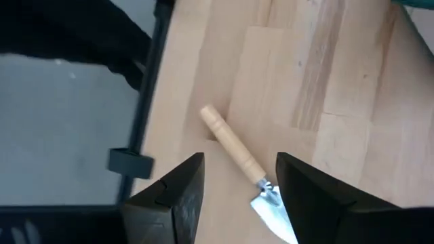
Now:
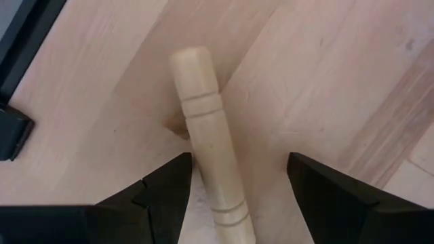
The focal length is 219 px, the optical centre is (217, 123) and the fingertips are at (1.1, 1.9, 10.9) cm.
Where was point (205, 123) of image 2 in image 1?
[220, 132]
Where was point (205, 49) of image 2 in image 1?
[210, 105]
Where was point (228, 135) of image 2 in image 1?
[234, 135]
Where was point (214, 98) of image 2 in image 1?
[220, 121]
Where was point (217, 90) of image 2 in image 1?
[221, 118]
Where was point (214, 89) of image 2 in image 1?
[219, 118]
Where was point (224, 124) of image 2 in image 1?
[229, 129]
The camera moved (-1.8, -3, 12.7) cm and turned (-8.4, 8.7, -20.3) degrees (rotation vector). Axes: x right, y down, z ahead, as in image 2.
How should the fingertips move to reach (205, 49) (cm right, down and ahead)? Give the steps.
Same point in image 1: (210, 105)
Lens distortion: small, but the point shifts too little to triangulate reliably
Depth ≈ 9.9 cm
Right of the camera = (x − centre x) × depth / focal length = (205 − 217) × 9.9 / 219 = -0.5 cm
Down from the camera = (y − centre y) × depth / focal length = (49 − 123) × 9.9 / 219 = -3.3 cm
Offset = (right, down, depth) − fingertips = (-0.5, -3.3, 9.9) − (1.1, 1.9, 10.9) = (-1.6, -5.2, -1.0) cm
Between the fingers? no
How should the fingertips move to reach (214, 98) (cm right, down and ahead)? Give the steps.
Same point in image 1: (220, 121)
Lens distortion: small, but the point shifts too little to triangulate reliably
Depth ≈ 9.8 cm
Right of the camera = (x − centre x) × depth / focal length = (214 − 217) × 9.8 / 219 = -0.1 cm
Down from the camera = (y − centre y) × depth / focal length = (98 − 123) × 9.8 / 219 = -1.1 cm
Offset = (right, down, depth) − fingertips = (-0.1, -1.1, 9.8) − (1.1, 1.9, 10.9) = (-1.2, -3.0, -1.1) cm
Between the fingers? no
